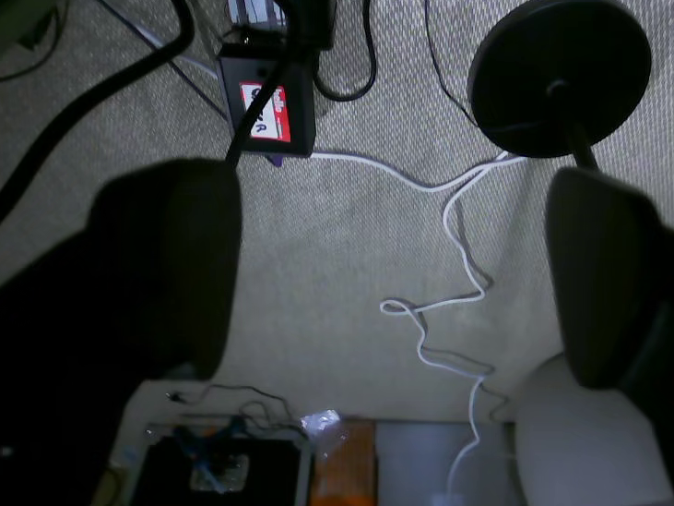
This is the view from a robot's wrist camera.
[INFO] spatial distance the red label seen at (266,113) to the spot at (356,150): 0.18 m
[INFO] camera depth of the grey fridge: No grey fridge visible
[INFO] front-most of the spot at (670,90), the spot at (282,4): The spot at (282,4)
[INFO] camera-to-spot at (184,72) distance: 0.66 m
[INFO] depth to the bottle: No bottle in view
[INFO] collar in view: N
